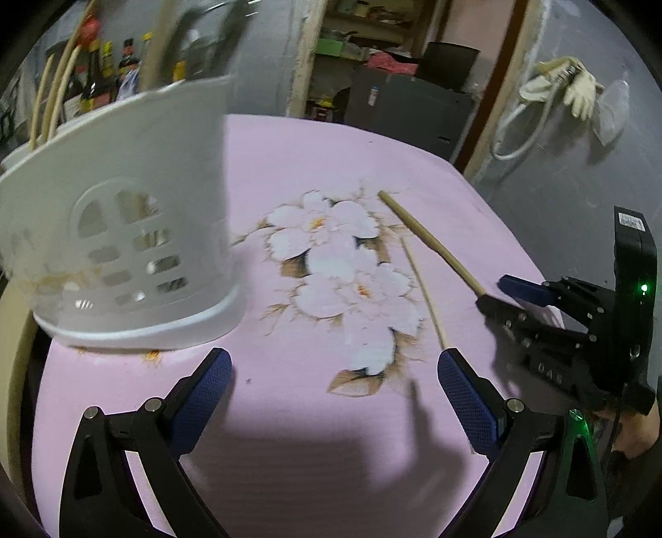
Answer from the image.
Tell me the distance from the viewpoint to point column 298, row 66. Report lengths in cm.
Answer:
The camera is 52.7 cm from point column 298, row 66.
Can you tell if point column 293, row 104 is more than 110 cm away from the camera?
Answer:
nope
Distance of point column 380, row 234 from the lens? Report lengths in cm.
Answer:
It's roughly 22.6 cm from the lens.
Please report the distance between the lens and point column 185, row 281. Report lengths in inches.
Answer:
Estimated at 4.1 in.
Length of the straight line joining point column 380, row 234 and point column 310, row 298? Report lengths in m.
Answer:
roughly 0.099 m
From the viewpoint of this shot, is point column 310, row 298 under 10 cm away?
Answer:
nope
